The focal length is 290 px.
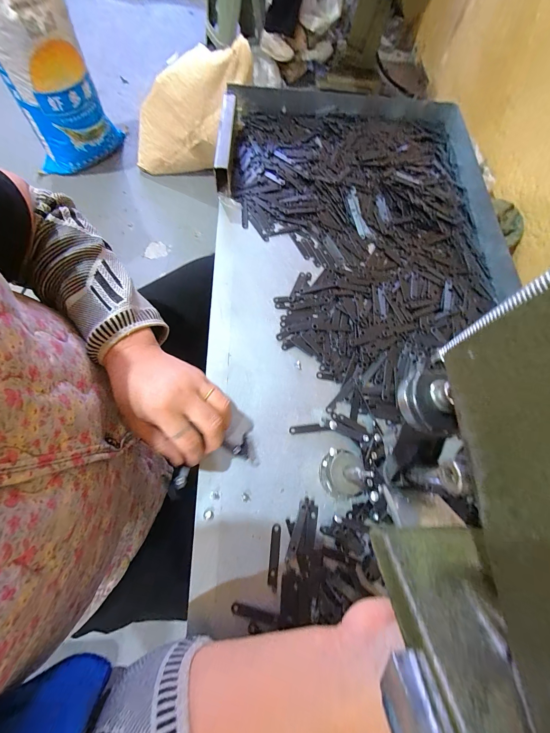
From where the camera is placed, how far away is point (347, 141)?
1.561 ft

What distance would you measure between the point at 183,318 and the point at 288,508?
13.00 inches

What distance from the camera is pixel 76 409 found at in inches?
9.16

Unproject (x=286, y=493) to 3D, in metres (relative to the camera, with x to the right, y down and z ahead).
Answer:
(0.011, 0.130, 0.293)

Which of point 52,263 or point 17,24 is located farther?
point 17,24

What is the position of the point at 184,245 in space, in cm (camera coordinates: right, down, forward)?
(-42.9, -57.8, 136.7)

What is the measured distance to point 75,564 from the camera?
221 millimetres

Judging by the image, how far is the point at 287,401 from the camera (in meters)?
0.33

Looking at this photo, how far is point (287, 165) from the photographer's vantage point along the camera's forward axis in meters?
0.45

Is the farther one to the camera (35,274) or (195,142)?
(195,142)

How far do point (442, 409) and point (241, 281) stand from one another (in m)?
0.31

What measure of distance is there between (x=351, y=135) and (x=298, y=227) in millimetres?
215

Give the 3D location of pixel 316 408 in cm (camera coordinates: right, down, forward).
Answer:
(4.7, 4.8, 32.7)

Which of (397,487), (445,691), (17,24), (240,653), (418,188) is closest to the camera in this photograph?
(445,691)

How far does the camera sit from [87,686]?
0.20 metres

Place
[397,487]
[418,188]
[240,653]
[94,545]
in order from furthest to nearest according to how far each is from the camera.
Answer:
[418,188]
[94,545]
[240,653]
[397,487]

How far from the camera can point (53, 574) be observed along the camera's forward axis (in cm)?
19.8

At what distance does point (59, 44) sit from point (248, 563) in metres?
1.75

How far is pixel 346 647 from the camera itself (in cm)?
18.6

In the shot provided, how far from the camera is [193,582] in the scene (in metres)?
0.26

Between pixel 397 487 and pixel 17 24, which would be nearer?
pixel 397 487

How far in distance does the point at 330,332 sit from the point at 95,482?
28.7 cm

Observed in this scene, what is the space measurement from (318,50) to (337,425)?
96.86 inches
